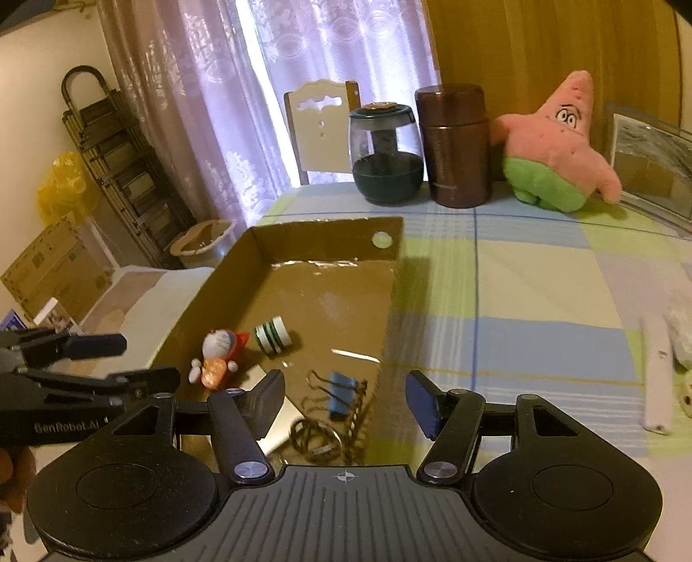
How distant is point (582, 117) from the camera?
33.7 cm

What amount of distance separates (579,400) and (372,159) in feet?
1.475

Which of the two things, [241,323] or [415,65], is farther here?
[415,65]

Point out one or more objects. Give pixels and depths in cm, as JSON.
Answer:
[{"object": "worktop", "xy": [541, 294], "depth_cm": 31.4}, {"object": "blue binder clip", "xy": [342, 396], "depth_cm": 26.8}]

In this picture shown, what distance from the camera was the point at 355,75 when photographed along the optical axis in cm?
115.3

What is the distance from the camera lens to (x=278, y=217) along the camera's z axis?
57.2 cm

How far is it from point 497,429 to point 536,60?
22.47 inches

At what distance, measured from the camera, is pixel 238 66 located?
1.189 metres

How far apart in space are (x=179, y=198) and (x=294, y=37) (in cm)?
131.3

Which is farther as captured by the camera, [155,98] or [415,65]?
[155,98]

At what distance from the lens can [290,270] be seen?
437 mm

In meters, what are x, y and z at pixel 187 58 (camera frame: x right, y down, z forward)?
(-0.807, -1.252, 1.178)

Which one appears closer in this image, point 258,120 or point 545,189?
point 545,189

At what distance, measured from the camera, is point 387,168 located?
1.610 ft

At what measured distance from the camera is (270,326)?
1.062 ft

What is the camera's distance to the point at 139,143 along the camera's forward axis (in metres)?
1.631

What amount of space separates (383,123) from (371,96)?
100.9cm

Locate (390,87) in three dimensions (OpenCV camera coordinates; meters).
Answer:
(0.199, -0.915, 1.165)
